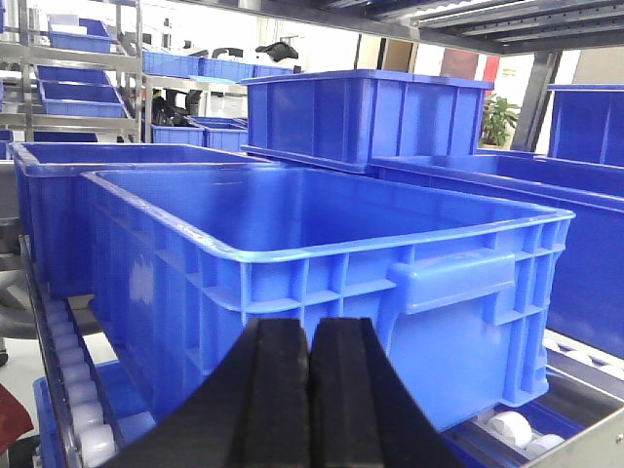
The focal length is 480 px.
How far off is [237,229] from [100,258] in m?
0.230

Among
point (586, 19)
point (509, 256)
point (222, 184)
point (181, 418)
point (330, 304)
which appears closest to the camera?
point (181, 418)

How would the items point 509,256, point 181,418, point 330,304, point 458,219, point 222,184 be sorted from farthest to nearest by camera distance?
point 222,184, point 458,219, point 509,256, point 330,304, point 181,418

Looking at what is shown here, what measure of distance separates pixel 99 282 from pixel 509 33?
1.360 meters

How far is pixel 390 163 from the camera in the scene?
80.4 centimetres

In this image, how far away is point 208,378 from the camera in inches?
3.49

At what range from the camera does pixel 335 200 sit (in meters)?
0.673

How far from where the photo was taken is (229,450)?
0.068 metres

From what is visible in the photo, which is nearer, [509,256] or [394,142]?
[509,256]

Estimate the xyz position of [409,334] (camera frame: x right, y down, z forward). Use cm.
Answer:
(7.4, 8.2, 32.4)

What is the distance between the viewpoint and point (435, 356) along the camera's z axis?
34.5cm

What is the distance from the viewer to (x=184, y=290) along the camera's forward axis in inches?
11.63

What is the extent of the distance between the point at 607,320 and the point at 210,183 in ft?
1.658

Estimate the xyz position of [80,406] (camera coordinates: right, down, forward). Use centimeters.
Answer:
(-18.3, 16.2, 40.5)

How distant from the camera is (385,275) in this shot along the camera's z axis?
300mm

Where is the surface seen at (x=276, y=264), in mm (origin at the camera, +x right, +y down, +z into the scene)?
(-12, 27, 249)

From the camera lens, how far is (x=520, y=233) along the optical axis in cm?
37.1

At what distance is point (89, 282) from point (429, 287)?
18.39 inches

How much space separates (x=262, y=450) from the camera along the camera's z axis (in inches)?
2.80

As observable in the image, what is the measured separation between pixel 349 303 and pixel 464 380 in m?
0.150

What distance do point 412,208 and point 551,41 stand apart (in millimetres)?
1118

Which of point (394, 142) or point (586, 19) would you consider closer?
point (394, 142)

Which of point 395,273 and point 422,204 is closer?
point 395,273
